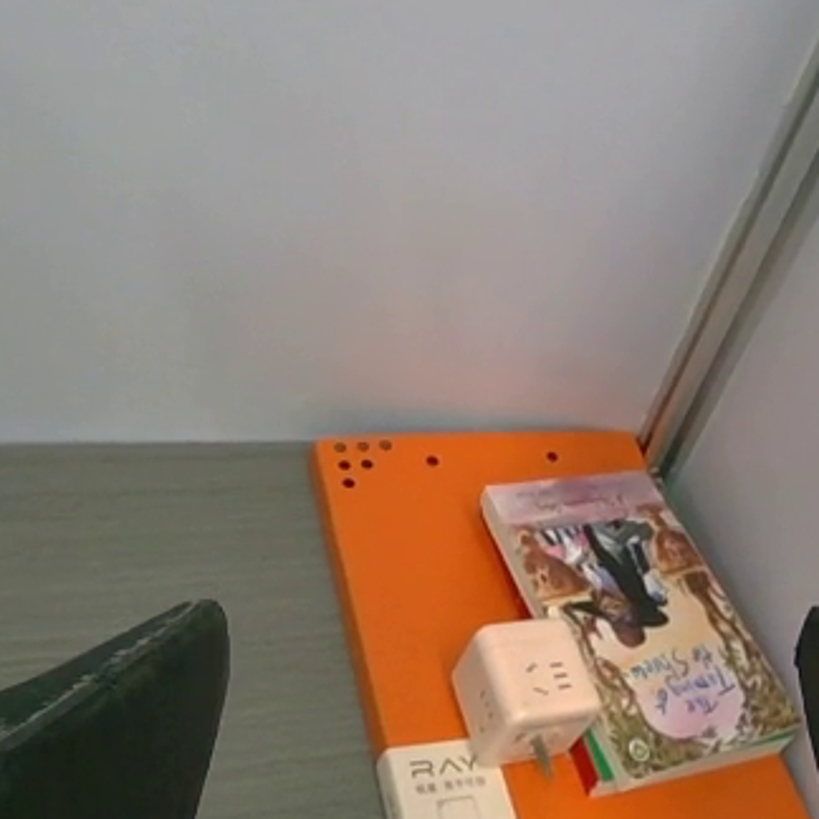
If this picture were projected onto a translucent screen, which side would the illustrated paper booklet be on for someone watching from behind it: left or right?
left

Reading the photo row by row from the top, which of the white cube-shaped plug adapter or the illustrated paper booklet would you reach first?
the illustrated paper booklet

If this photo were rotated 360 degrees, which side would the illustrated paper booklet be on, right or left?
right

